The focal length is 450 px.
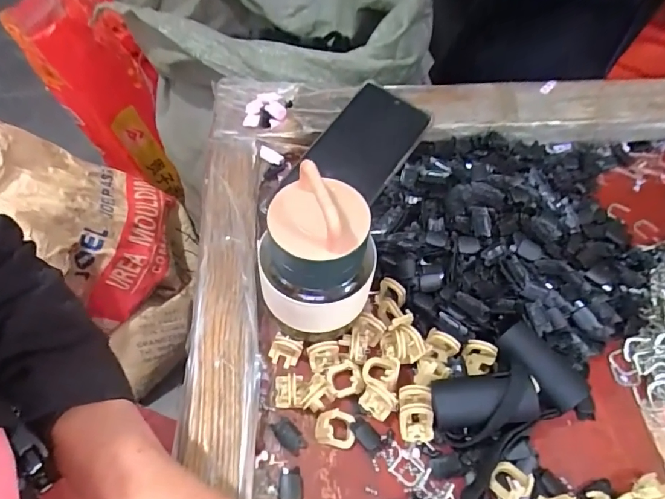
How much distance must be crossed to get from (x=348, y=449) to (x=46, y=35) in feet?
2.298

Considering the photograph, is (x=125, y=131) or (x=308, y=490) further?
(x=125, y=131)

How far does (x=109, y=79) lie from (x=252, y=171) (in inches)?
19.99

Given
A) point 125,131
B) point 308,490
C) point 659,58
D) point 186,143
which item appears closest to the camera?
point 308,490

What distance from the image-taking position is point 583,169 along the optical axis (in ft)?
1.417

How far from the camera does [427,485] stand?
28.3 centimetres

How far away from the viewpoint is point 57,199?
0.704 metres

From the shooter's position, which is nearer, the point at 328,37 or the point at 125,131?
the point at 328,37

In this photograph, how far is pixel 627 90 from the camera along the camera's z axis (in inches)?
17.54

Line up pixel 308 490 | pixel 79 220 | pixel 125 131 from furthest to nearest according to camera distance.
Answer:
pixel 125 131, pixel 79 220, pixel 308 490

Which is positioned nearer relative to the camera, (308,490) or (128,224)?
(308,490)

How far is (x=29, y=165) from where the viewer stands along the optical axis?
0.679 m

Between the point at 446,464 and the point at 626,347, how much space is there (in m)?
0.164

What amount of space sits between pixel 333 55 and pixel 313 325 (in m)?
0.339

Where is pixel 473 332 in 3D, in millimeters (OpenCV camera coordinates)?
(100, 59, 324)

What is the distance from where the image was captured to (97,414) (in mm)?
221

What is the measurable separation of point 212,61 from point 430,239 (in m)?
0.343

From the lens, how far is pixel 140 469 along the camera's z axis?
205mm

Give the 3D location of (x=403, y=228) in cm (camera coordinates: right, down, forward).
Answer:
(5.7, -1.7, 36.8)

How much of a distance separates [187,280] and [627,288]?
0.749m

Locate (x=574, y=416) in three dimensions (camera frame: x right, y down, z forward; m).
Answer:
(0.165, 0.114, 0.313)

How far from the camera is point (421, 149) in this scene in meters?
0.413

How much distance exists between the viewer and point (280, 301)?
28.2 centimetres
